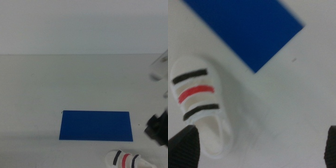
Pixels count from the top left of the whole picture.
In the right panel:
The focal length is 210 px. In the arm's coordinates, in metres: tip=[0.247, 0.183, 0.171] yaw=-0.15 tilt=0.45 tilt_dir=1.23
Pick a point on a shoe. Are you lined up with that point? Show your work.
Shoe: pixel (198, 107)
Going straight down, the gripper lands at: (246, 118)
Offset right in the picture ≈ -0.052 m
Offset up in the picture ≈ 0.016 m
Picture right, in the arm's axes = (cos(yaw), sin(yaw)) = (cos(-0.15), sin(-0.15)) = (0.989, -0.149)
Picture up, in the arm's axes = (-sin(yaw), cos(yaw)) = (0.149, 0.989)
Move = offset right × picture right + offset up × picture up = -0.052 × (0.989, -0.149) + 0.016 × (0.149, 0.989) = (-0.049, 0.024) m
Goal = tip + move = (0.247, 0.183) + (-0.049, 0.024) = (0.198, 0.207) m
Distance to move = √((-0.049)² + 0.024²) = 0.055 m
Lined up (within 0.02 m)? 0.055 ≥ 0.02, so no
